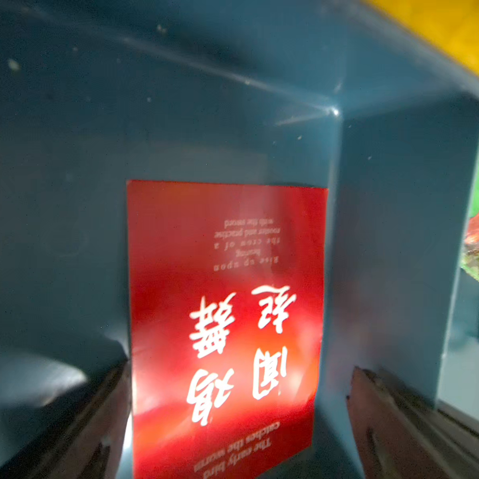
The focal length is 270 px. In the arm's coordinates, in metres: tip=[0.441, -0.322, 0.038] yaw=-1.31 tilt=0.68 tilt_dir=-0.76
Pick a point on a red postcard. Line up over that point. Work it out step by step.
Red postcard: pixel (225, 310)
Spot straight below the gripper: (221, 364)
Error right in the image ≈ 0.002 m
Error up in the image ≈ 0.021 m
Image right, in the arm's axes = (cos(yaw), sin(yaw)) = (cos(-1.31), sin(-1.31)) = (0.258, -0.966)
Image up, in the arm's axes = (-sin(yaw), cos(yaw)) = (0.966, 0.258)
Move = error right × image right + error up × image up = 0.002 × (0.258, -0.966) + 0.021 × (0.966, 0.258) = (0.021, 0.003) m
Target = tip + move = (0.441, -0.322) + (0.021, 0.003) = (0.462, -0.319) m
Distance to move = √(0.021² + 0.003²) = 0.021 m
Lined up before the move (within 0.02 m)? 0.021 ≥ 0.02, so no
